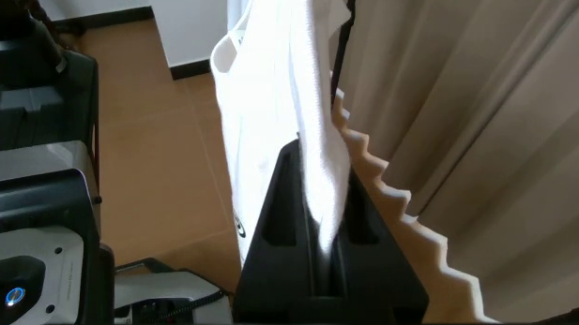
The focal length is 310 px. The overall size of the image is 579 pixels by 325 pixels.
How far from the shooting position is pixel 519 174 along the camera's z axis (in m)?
0.823

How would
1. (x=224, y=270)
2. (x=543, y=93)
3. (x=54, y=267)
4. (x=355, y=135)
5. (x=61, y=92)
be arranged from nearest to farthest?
1. (x=54, y=267)
2. (x=61, y=92)
3. (x=543, y=93)
4. (x=224, y=270)
5. (x=355, y=135)

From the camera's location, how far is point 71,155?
38.4cm

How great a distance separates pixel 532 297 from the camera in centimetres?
95.8

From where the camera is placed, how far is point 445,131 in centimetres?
100.1

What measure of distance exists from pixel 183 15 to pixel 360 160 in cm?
114.5

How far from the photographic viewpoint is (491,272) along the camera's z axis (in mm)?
1070

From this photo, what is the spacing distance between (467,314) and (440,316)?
0.098m

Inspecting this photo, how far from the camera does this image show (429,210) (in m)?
1.206

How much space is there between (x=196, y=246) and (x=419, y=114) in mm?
962

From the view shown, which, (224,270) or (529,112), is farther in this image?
(224,270)

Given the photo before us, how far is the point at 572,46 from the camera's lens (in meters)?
0.600

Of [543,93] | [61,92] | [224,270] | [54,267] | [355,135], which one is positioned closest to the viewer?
[54,267]

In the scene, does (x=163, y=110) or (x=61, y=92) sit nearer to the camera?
(x=61, y=92)

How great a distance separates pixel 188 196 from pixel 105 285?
929 mm

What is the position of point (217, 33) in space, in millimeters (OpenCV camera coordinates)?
(-395, -710, 1651)

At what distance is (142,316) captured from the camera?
2.694 feet

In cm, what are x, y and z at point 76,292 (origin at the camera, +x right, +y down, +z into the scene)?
(-21.9, 13.4, 30.5)

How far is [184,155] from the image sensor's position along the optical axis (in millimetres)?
1419

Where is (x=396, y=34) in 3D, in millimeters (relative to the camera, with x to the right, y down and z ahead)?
(366, -438, 1025)

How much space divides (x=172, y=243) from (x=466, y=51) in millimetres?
1171

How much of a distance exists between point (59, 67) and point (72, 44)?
74.92 inches

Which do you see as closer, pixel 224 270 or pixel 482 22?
pixel 482 22
